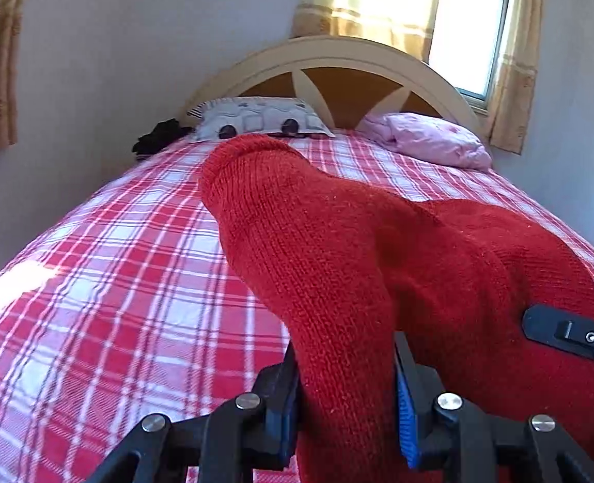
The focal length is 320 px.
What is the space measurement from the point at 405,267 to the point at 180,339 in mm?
272

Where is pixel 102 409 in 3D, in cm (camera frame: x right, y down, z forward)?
(-18.6, 14.7, 22.3)

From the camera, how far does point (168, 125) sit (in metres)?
1.647

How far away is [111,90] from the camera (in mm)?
1606

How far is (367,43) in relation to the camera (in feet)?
4.834

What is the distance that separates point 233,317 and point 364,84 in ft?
5.295

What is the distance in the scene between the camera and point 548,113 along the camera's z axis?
154.3cm

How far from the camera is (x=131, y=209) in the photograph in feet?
1.913

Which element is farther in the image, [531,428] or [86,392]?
[86,392]

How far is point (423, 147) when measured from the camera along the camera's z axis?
1.257 m

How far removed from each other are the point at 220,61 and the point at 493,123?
1.653 m

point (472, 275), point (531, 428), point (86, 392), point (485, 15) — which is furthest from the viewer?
point (485, 15)

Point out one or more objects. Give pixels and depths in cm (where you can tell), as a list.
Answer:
- bed (99, 316): 32.6 cm
- pink pillow (433, 140): 126.7 cm
- patterned pillow (260, 117): 126.9 cm
- red knitted garment (394, 275)
- arched headboard (342, 58): 152.4 cm

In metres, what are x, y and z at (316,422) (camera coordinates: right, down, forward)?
(0.004, 0.053, 0.082)

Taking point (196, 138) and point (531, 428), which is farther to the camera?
point (196, 138)

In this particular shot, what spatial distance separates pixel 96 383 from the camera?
0.246 m

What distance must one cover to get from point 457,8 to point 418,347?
2175mm

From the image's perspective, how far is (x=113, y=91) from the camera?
1.627 metres
